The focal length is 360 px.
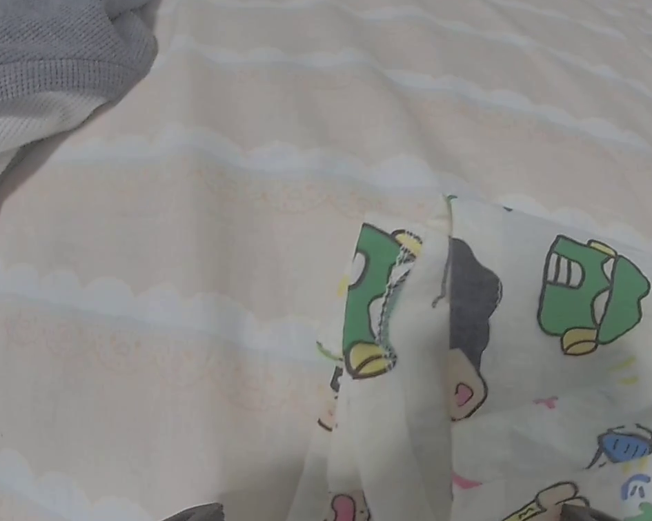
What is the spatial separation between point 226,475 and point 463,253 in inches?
4.09

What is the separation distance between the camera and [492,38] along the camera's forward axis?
0.695 feet

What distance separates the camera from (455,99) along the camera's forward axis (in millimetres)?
178

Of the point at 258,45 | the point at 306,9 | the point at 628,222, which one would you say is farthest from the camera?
the point at 306,9

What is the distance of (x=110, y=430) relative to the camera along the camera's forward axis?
111 millimetres

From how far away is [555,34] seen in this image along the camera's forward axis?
0.733 ft

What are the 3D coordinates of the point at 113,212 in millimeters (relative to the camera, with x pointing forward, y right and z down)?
(157, -97, -24)

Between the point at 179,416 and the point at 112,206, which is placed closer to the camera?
the point at 179,416

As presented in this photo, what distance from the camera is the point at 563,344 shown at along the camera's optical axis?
103mm

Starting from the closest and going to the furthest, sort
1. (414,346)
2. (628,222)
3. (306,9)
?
1. (414,346)
2. (628,222)
3. (306,9)

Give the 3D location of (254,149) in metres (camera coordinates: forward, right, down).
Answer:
(0.164, -0.033, -0.051)

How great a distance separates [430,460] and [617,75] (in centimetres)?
29.4

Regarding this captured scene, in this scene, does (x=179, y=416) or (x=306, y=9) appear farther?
(x=306, y=9)

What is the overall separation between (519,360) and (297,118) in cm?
14.4

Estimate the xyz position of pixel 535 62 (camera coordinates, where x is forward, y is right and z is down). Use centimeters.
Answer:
(20.0, 12.9, -13.7)

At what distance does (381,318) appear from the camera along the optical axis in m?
0.10

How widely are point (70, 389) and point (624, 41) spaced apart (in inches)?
17.66

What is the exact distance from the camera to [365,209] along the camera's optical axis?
0.472ft

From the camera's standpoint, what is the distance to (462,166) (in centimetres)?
15.5

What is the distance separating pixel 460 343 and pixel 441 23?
0.23 meters

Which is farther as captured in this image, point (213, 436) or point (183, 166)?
point (183, 166)

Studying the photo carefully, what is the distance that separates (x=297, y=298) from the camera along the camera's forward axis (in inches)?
5.14

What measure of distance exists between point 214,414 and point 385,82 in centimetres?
17.4
